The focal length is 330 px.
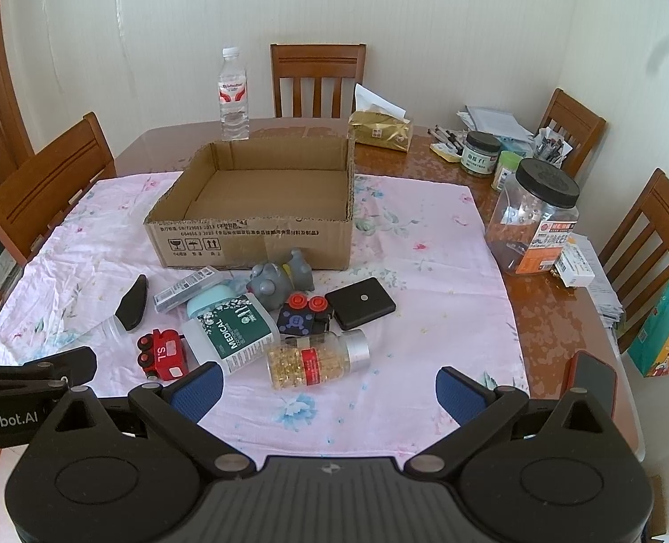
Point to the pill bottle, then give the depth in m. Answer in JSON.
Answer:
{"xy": [317, 358], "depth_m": 0.278}

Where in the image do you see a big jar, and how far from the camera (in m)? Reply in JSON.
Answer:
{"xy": [535, 220], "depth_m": 0.352}

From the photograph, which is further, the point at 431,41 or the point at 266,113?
the point at 266,113

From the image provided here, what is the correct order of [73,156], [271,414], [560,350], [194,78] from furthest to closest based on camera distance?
[194,78] > [73,156] > [560,350] > [271,414]

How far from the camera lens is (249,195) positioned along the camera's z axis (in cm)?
50.3

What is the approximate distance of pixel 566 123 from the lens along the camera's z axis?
1.061m

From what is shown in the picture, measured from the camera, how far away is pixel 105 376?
0.950 ft

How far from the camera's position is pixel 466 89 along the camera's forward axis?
1251mm

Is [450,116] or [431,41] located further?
[450,116]

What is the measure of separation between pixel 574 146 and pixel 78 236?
1607 millimetres

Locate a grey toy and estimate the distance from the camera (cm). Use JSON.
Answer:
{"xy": [281, 278], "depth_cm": 34.9}

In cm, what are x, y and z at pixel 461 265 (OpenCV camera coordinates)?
(17.1, -0.9, 42.3)

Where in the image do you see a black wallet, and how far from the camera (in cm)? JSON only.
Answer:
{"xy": [360, 303], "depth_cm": 36.4}

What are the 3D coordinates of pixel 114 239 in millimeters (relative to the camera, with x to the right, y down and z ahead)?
(-346, -55, 439)

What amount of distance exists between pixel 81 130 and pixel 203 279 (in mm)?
630

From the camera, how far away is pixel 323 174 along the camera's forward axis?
1.817 feet

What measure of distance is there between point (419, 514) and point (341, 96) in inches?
57.28

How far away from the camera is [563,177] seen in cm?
35.2

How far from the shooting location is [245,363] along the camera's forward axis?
0.300 m

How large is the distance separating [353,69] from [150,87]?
96.0 centimetres

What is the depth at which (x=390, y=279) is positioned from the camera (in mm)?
398
